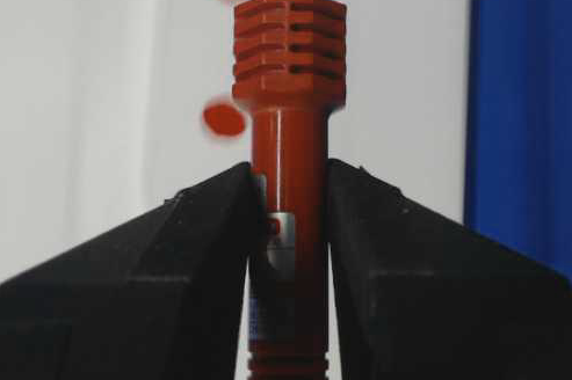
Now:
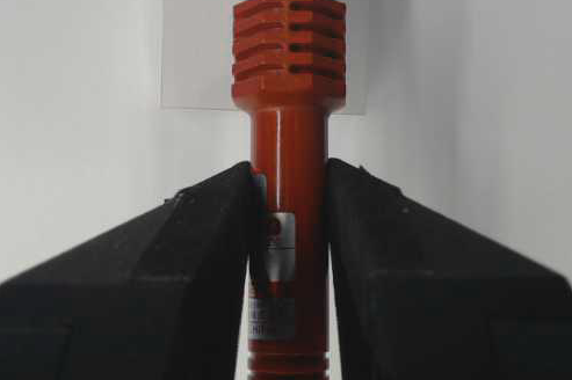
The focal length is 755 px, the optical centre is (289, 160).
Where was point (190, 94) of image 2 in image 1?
hidden
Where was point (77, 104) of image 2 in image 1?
hidden
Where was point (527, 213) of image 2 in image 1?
hidden
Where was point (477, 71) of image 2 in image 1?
hidden
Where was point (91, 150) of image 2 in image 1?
hidden
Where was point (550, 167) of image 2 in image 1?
hidden
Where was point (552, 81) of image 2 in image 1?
hidden
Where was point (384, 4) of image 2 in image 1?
hidden
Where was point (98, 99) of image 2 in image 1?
hidden
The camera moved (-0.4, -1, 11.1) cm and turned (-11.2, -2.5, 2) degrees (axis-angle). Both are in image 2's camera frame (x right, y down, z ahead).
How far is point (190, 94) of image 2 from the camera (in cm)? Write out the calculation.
Same point in image 1: hidden, so can't triangulate
Estimated depth ~ 20.0 cm
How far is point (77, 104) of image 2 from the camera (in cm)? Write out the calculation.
Same point in image 1: hidden, so can't triangulate
Estimated depth ~ 22.3 cm
